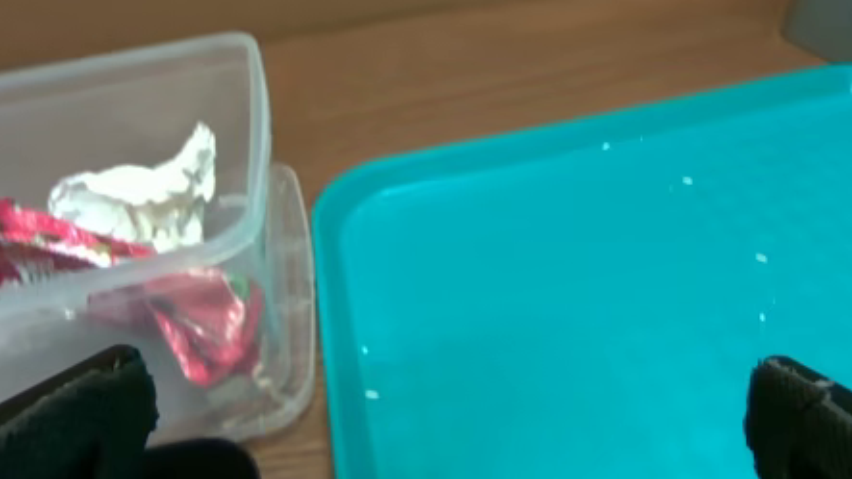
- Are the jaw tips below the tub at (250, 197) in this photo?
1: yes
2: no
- 1
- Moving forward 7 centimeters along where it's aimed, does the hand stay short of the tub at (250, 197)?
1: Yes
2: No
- 1
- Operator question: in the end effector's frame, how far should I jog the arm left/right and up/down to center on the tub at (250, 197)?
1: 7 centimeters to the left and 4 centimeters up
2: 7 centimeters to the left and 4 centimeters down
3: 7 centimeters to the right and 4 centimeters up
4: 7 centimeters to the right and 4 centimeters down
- 2
